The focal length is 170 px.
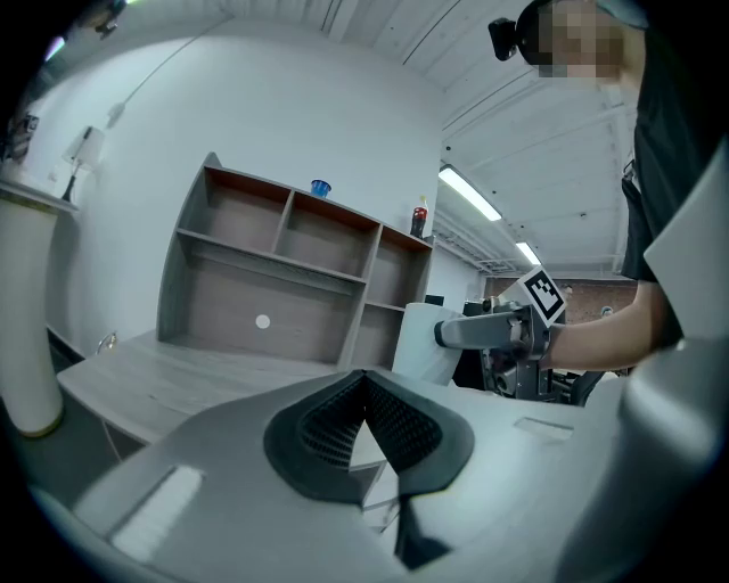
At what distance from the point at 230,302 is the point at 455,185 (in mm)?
2274

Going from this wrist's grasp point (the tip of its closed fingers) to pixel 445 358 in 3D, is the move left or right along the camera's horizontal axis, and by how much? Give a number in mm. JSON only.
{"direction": "right", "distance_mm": 79}

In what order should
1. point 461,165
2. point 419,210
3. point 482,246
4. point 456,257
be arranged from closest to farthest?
point 419,210
point 461,165
point 482,246
point 456,257

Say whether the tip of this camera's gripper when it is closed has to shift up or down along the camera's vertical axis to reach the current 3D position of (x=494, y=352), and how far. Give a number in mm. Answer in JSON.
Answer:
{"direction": "down", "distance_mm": 33}

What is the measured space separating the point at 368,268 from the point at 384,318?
0.879 ft

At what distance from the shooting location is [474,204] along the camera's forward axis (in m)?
1.88

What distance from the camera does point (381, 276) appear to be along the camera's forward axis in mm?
737

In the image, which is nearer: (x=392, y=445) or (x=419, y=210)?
(x=392, y=445)

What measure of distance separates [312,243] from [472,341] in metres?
0.60

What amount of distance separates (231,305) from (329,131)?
0.84 metres

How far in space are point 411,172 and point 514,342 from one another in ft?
3.07

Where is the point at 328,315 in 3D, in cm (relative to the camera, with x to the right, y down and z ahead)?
(-14.2, 10.4, 65.1)

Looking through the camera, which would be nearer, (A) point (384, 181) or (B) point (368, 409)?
(B) point (368, 409)

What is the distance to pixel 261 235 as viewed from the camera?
1.787ft

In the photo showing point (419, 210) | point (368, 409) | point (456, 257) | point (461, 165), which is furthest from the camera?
point (456, 257)

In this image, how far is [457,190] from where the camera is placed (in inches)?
69.00

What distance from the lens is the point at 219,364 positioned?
0.38 meters

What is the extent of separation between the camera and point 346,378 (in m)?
0.10

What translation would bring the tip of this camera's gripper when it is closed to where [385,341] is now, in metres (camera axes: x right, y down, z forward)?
(0.083, 0.181, 0.643)

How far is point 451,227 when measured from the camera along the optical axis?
3.20 metres

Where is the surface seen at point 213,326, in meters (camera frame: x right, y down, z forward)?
(-0.537, 0.132, 0.486)

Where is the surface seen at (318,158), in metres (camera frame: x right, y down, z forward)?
(-0.196, -0.546, 0.605)

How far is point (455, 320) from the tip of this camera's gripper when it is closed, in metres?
0.10

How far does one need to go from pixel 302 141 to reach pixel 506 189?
9.104ft

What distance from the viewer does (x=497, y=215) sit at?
1.92 metres

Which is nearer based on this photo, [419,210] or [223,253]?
[223,253]

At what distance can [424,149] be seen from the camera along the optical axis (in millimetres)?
828
